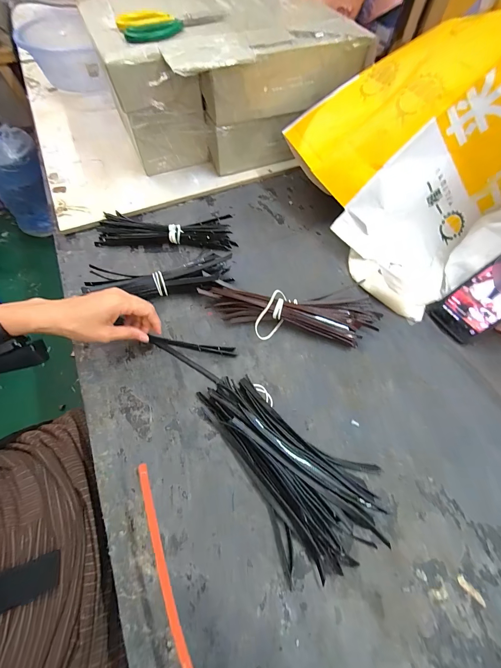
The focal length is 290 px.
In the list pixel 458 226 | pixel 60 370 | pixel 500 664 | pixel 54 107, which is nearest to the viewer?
pixel 500 664

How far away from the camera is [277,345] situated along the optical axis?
0.45 metres

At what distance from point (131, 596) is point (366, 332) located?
436mm

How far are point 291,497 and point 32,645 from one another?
297mm

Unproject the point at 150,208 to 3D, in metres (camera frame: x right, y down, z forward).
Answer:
(-0.203, -0.253, 0.590)

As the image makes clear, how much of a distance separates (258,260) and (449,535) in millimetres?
470

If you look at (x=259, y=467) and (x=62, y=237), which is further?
(x=62, y=237)

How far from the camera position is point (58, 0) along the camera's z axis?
3.823 feet

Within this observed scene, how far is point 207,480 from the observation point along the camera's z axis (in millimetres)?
358

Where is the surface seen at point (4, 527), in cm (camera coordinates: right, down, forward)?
(-26.2, 20.6, 31.0)

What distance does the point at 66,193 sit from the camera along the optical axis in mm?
602

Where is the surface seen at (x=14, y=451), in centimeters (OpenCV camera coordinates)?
(-32.1, 16.0, 39.7)

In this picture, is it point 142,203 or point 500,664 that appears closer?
point 500,664

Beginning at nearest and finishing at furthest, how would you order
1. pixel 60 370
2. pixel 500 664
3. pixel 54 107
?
pixel 500 664
pixel 54 107
pixel 60 370

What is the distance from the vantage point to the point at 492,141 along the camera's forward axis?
450 millimetres

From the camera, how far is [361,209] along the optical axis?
48.8cm

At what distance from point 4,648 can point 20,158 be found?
1.64m

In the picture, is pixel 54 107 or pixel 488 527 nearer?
pixel 488 527

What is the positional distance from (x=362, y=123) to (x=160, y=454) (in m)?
0.59

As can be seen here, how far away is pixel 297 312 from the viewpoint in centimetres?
45.2

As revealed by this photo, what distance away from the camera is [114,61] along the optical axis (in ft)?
1.54

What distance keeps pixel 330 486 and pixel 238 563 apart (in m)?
0.13

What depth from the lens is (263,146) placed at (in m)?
0.61
